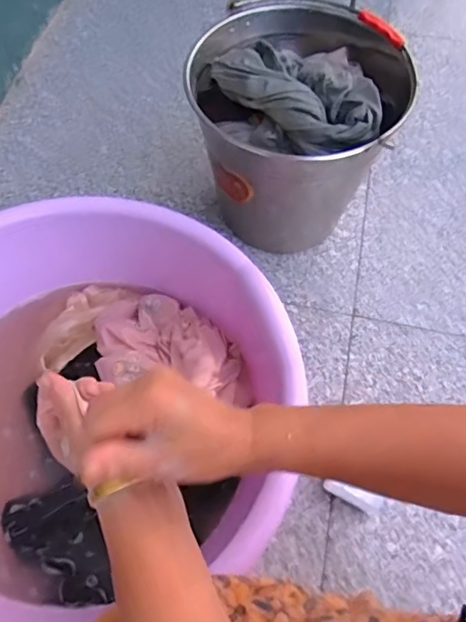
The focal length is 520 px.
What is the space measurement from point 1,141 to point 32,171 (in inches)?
4.03

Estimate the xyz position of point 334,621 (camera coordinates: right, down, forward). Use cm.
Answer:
(7.3, 22.5, 38.2)

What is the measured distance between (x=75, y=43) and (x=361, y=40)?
686 millimetres

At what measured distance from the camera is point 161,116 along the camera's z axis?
1094 millimetres

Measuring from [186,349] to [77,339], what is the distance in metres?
0.202

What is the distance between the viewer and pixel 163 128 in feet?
3.536

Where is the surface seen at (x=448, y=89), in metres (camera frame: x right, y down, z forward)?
(0.465, -0.479, 1.131)

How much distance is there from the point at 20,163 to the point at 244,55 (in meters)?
0.504

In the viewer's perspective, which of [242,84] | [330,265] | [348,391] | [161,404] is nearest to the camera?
[161,404]

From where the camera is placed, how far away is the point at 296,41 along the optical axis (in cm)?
85.8

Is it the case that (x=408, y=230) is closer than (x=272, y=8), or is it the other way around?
(x=272, y=8)

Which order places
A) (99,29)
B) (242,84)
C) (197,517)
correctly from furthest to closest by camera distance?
1. (99,29)
2. (242,84)
3. (197,517)

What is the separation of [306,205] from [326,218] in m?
0.086

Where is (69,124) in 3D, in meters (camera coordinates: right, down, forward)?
(-0.337, -0.384, 1.070)

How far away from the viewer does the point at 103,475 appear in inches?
11.72

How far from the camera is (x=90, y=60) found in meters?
1.154

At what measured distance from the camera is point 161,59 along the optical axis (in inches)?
45.92

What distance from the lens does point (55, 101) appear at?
1.097 m

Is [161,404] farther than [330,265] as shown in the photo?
No

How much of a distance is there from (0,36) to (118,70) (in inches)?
9.52

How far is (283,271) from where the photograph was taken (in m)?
0.926

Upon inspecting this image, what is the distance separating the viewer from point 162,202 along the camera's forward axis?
998 mm

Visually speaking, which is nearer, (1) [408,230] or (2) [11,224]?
(2) [11,224]
